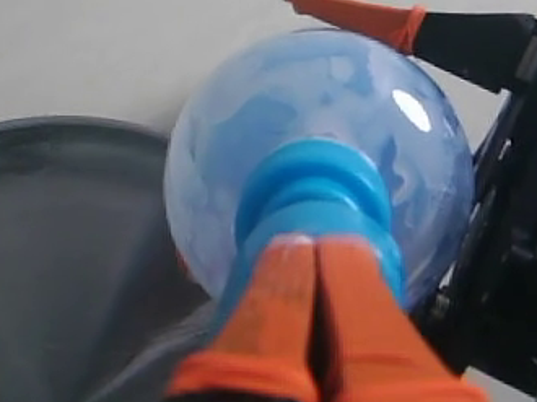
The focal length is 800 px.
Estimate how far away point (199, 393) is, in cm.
7.6
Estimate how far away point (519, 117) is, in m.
0.232
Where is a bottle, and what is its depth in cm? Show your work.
Pixel: (329, 106)
Endpoints: (167, 157), (473, 175)
Size in pixels = √((473 - 167)² + (175 - 157)²) = 307 px
Physical size ≈ 7.7 cm
Depth = focal length · physical size / size in pixels = 800 · 7.7 / 307 = 20.1 cm
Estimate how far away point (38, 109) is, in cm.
36.7
